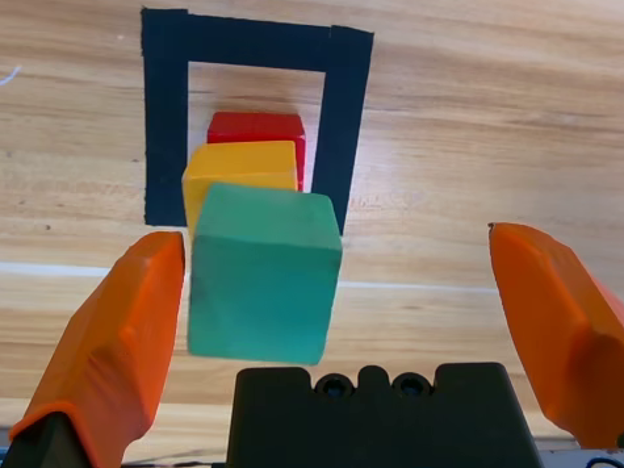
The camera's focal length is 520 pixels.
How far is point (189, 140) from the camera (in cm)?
24.7
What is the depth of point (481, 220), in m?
0.276
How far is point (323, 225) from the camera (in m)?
0.150
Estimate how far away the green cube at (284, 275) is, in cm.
13.9
